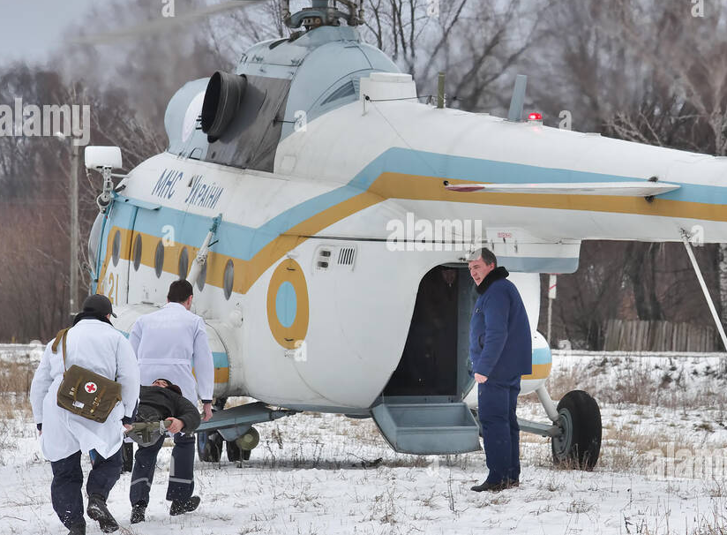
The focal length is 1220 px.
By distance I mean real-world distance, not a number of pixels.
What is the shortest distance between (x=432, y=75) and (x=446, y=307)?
69.5 ft

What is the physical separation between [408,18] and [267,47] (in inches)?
863

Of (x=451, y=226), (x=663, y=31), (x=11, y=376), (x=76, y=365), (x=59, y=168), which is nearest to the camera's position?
(x=76, y=365)

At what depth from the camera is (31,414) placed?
17.5m

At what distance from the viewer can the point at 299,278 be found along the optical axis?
35.4ft

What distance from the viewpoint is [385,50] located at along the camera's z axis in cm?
3404

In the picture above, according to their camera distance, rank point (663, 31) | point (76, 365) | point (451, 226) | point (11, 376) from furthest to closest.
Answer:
1. point (663, 31)
2. point (11, 376)
3. point (451, 226)
4. point (76, 365)

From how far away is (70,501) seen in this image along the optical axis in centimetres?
848

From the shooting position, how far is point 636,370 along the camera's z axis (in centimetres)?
2277

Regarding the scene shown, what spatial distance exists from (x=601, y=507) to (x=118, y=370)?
3.58m

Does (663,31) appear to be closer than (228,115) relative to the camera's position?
No

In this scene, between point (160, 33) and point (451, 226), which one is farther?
point (160, 33)

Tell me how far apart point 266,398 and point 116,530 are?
8.88ft

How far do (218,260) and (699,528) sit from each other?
230 inches

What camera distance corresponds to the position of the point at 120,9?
2522cm

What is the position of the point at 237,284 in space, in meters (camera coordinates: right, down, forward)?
(-1.17, 0.16, 11.42)

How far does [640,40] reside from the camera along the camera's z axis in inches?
1092

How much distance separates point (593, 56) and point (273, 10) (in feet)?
28.2

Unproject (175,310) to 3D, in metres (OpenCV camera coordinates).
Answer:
(-1.46, 0.33, 9.60)

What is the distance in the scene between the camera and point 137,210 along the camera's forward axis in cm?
1398

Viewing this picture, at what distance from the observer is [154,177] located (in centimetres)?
1375

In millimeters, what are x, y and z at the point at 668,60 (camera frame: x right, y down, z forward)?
(6984, -4746, 27653)

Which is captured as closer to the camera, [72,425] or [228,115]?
[72,425]
